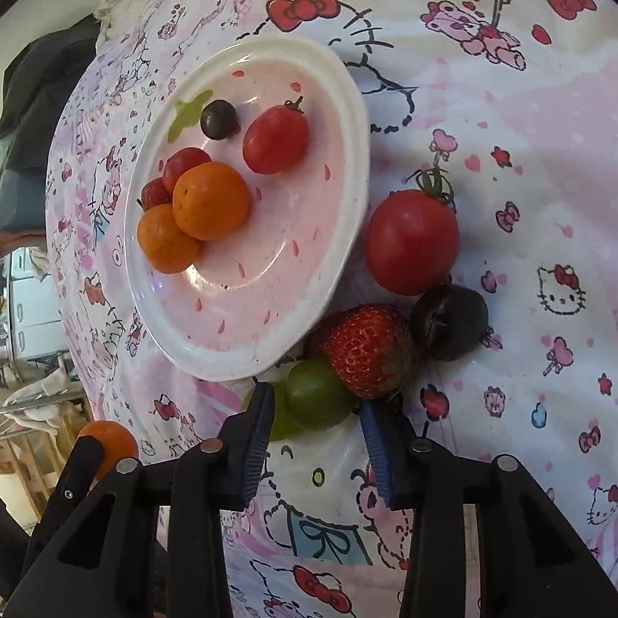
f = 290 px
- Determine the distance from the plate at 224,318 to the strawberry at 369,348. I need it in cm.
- 10.1 cm.
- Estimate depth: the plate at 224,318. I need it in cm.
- 16.4 cm.
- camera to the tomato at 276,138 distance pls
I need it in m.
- 0.113 m.
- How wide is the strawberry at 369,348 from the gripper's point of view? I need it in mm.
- 29 mm.
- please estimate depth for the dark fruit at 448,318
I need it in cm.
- 8.2 cm.
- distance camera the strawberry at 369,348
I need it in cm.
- 9.2 cm.
